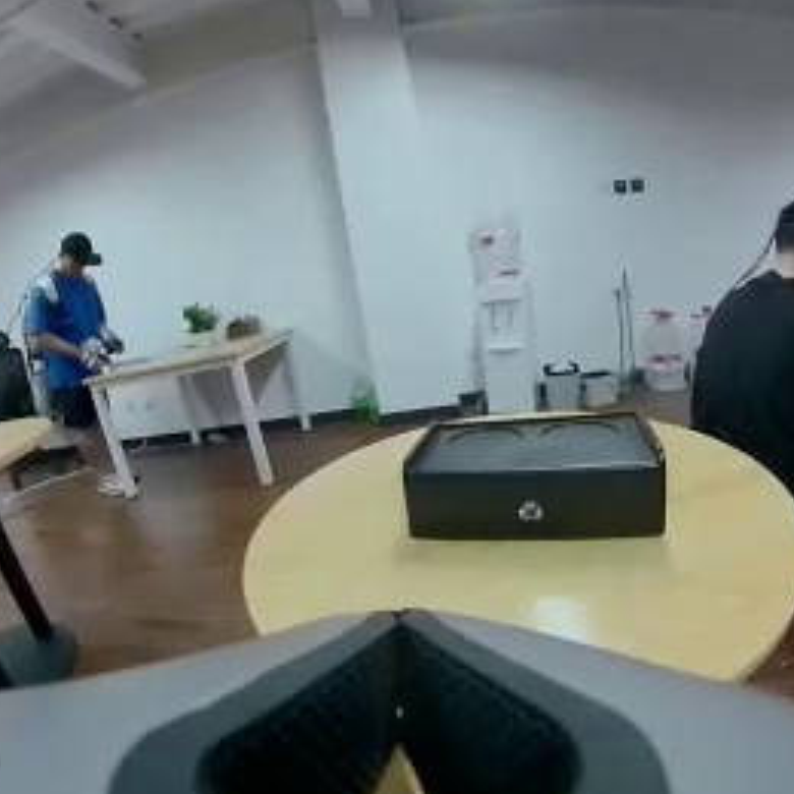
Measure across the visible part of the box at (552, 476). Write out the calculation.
Physical span ≈ 23.0 cm
Opposite edges: (404, 476), (664, 476)
Apparent span = 664 - 404 = 260 px
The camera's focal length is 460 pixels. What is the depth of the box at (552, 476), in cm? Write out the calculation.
Distance = focal length · physical span / apparent span = 460 · 23.0 / 260 = 40.7 cm
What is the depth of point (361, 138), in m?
2.54
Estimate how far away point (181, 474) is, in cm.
266.4
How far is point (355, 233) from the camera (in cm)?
268.8
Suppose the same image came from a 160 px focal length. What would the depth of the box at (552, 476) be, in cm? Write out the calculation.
Distance = focal length · physical span / apparent span = 160 · 23.0 / 260 = 14.2 cm
